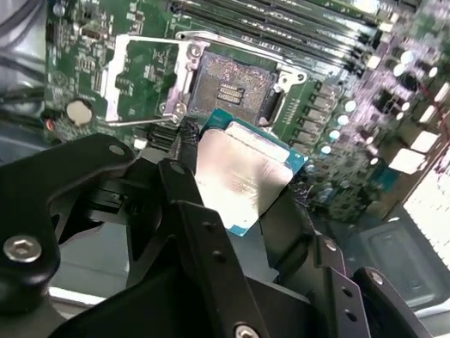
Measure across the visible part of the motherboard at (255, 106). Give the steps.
True span: about 31.2 cm
Endpoints: (45, 106), (441, 106)
Apparent span = 441 - 45 = 396 px
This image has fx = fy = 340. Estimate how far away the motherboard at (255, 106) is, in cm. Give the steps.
Depth = focal length * true span / apparent span = 340 * 31.2 / 396 = 26.8 cm
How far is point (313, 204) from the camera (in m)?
0.33
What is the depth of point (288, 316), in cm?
8.2
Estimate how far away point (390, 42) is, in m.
0.24
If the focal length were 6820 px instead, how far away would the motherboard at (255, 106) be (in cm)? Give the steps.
Depth = focal length * true span / apparent span = 6820 * 31.2 / 396 = 537.3 cm
